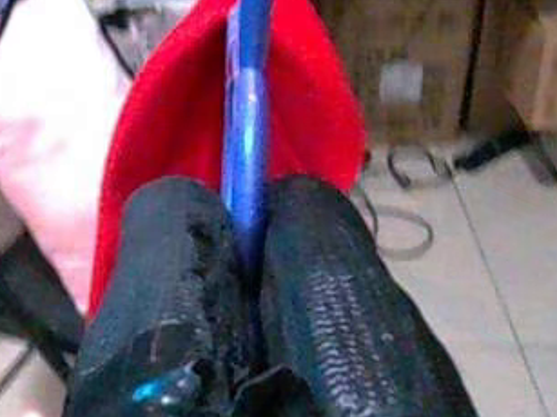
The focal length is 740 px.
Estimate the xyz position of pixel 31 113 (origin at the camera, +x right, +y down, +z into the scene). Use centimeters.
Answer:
(-28.0, -10.8, 79.5)

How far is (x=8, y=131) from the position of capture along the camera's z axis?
30.97 inches

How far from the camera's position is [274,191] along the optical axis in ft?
0.301

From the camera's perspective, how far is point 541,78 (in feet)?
4.584

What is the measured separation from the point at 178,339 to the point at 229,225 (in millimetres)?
22

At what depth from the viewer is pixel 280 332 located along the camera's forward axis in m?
0.069

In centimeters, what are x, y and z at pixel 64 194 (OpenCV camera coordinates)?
(-25.0, -1.6, 82.9)

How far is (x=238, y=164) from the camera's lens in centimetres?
9.2

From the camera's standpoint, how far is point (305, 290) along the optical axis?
71 millimetres

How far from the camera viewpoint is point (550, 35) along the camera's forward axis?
1355 mm

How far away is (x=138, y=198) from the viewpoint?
0.083m

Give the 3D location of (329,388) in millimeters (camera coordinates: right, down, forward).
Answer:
(4, 15, 63)

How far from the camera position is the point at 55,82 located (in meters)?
0.815
